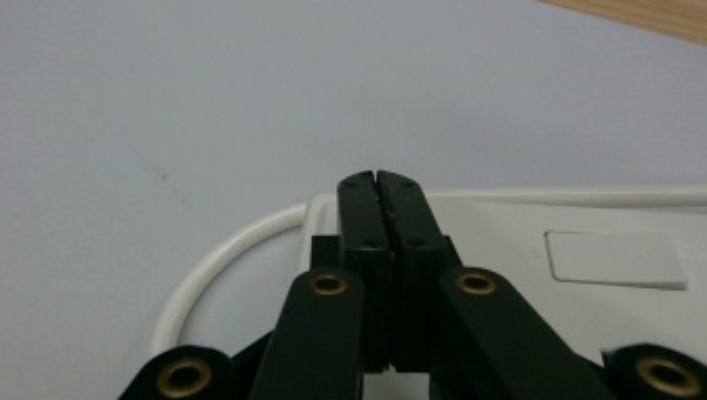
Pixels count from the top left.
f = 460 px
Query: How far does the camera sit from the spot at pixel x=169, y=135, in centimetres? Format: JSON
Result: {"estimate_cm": 18}
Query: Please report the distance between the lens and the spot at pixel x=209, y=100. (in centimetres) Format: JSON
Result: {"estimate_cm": 19}
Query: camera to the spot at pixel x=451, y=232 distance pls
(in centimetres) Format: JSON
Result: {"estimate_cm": 10}
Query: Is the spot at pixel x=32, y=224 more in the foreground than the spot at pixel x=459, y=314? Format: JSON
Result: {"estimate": false}
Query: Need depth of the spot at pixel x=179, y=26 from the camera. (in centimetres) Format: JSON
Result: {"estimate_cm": 22}
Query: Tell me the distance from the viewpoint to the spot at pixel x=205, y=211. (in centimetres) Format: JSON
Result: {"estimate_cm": 16}
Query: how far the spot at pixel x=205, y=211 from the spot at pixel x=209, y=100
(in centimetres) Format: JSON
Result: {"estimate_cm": 6}
